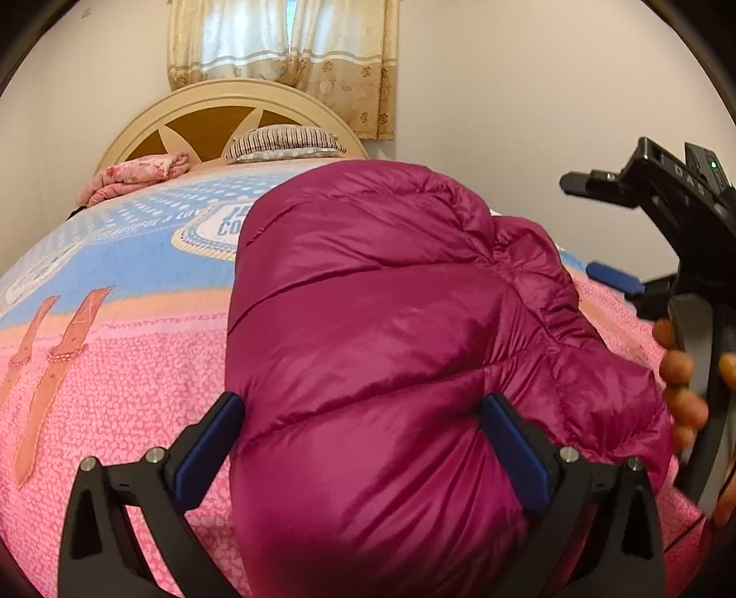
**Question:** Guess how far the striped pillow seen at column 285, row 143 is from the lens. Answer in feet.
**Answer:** 3.9 feet

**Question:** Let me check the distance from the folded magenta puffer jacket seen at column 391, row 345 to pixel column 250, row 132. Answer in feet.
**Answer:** 5.3 feet

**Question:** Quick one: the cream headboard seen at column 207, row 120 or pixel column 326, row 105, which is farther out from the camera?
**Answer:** pixel column 326, row 105

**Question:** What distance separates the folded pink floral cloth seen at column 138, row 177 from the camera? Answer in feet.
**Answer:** 2.7 feet

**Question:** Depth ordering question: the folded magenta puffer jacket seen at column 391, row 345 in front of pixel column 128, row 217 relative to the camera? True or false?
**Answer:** true

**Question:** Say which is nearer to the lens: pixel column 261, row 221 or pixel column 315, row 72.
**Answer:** pixel column 261, row 221

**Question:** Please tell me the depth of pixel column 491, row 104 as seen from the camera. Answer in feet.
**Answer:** 4.1 feet

